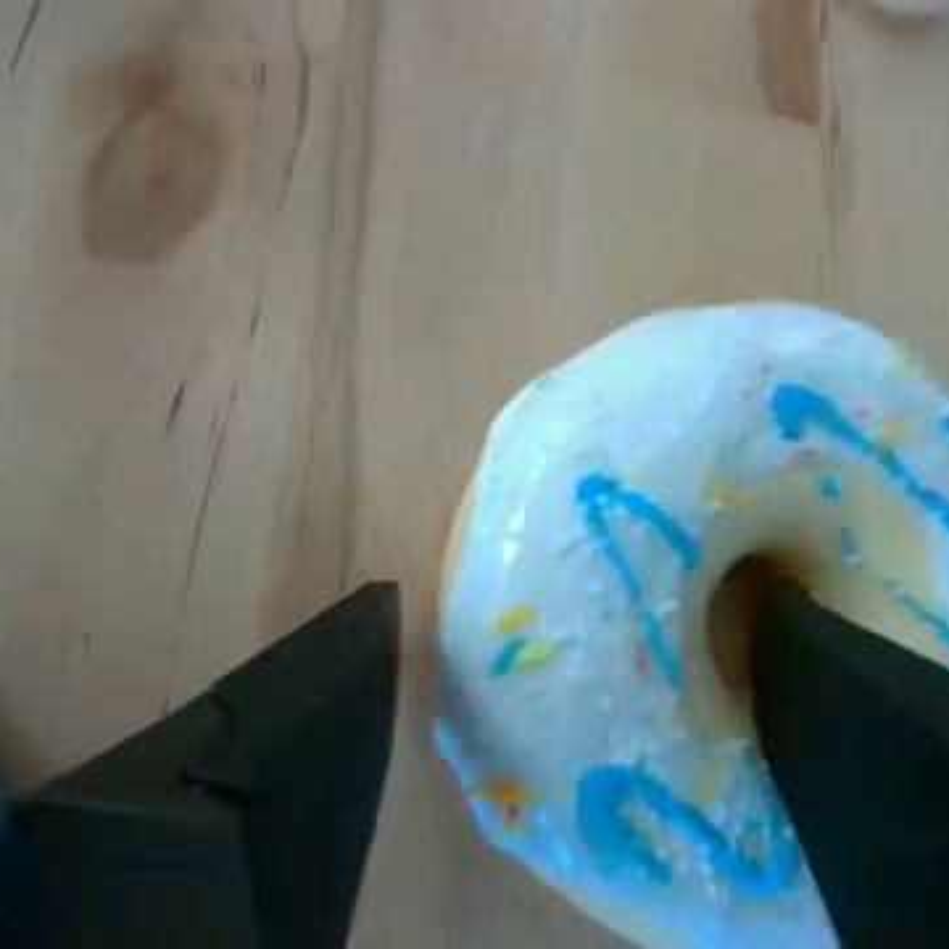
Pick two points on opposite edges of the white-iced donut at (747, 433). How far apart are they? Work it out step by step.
Real span ≈ 7.8 cm
Edges: (518, 856), (922, 373)
Span in pixels = √((922 - 518)² + (856 - 373)²) = 630 px
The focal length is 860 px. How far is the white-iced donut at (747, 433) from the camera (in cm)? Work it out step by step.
Depth = focal length · real span / span in pixels = 860 · 7.8 / 630 = 10.6 cm
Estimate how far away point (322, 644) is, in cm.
8.5
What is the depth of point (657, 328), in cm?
10.7
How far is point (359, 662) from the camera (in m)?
0.085
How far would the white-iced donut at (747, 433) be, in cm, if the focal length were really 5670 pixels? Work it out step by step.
Depth = focal length · real span / span in pixels = 5670 · 7.8 / 630 = 70.2 cm
